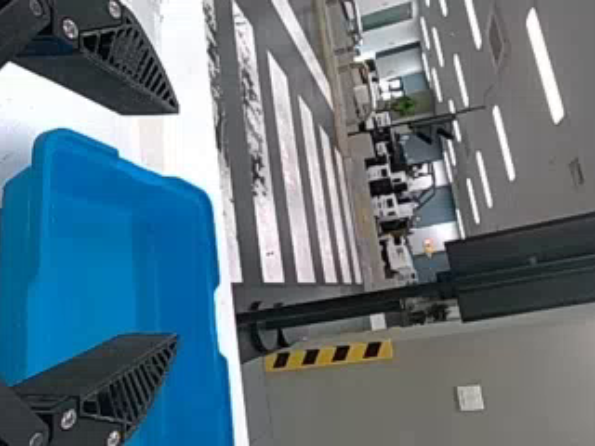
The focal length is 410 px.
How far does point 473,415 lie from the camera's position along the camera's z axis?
2.10m

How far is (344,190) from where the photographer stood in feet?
22.00

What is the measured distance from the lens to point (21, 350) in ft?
0.91

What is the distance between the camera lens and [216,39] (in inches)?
109.03

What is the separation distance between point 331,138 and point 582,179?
11.878 ft

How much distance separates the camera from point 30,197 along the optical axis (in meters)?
0.30

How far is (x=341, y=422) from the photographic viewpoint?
2.31m

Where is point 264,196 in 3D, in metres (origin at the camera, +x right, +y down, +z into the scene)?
(-0.241, -0.205, 3.095)

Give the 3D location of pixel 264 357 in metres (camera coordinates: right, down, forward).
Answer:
(-0.199, 0.843, 2.541)

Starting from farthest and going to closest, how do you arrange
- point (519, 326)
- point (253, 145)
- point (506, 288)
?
point (253, 145), point (519, 326), point (506, 288)

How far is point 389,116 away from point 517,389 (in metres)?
6.87

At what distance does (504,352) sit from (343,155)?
5.36 m

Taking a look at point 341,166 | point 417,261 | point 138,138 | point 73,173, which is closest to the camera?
point 73,173

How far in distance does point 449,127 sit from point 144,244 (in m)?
7.16

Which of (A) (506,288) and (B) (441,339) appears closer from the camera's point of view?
(A) (506,288)

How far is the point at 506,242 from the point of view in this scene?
158.0cm

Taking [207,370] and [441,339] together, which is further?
[441,339]

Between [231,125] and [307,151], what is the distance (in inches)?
80.02

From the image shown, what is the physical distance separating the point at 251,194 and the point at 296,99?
7.177 feet

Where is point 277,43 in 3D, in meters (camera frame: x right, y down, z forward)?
(-0.203, -1.923, 4.321)

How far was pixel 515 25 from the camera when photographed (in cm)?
476.9

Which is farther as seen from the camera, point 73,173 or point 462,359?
point 462,359

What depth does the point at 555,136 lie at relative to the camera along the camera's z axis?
4261 mm
